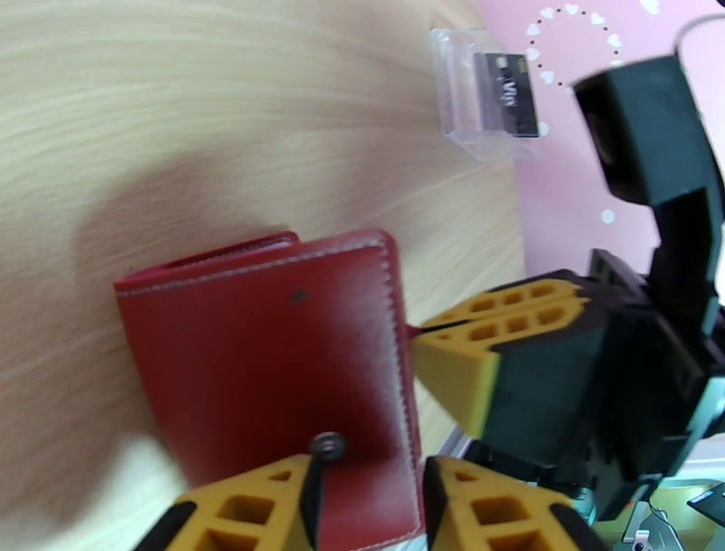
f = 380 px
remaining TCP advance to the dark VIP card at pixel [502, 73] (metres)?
0.283 metres

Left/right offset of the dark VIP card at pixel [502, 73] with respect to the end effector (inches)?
Right 4.8 inches

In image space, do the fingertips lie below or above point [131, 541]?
Above

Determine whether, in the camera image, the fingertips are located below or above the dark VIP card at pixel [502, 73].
Below

